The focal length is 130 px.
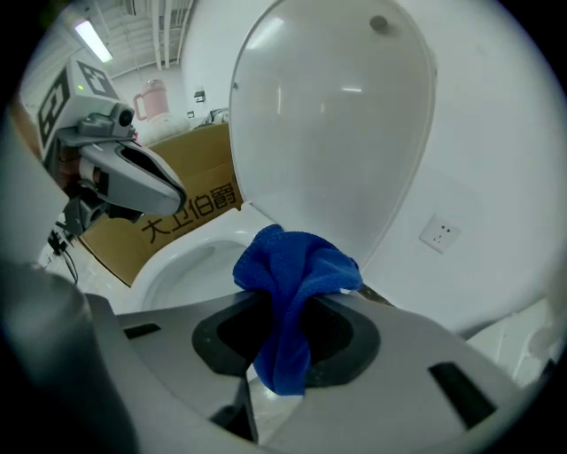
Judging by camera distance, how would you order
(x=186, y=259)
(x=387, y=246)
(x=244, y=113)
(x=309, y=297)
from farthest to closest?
(x=387, y=246) → (x=186, y=259) → (x=244, y=113) → (x=309, y=297)

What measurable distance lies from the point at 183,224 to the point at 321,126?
1.624 ft

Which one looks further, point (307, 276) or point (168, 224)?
point (168, 224)

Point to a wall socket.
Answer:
[441,233]

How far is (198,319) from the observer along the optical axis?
0.052m

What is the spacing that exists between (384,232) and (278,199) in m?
0.187

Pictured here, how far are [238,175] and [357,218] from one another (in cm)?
32.7

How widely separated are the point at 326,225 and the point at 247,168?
0.754ft

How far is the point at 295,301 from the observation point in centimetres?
9.2

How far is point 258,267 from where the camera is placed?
10.6cm

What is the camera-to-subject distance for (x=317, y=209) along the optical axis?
0.595 feet

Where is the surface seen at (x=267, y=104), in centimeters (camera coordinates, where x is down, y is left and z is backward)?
(-17.9, 2.8, -16.0)

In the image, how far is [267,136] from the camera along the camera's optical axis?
194 millimetres

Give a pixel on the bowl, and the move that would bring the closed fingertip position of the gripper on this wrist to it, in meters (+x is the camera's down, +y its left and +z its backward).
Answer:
[199,265], offset (0.076, 0.260, -0.253)

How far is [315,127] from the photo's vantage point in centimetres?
12.6

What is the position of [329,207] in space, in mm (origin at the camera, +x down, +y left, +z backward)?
(-21, -53, -162)

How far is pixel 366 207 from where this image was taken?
0.120m

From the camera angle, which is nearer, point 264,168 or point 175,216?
point 264,168

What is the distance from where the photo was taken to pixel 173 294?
292mm
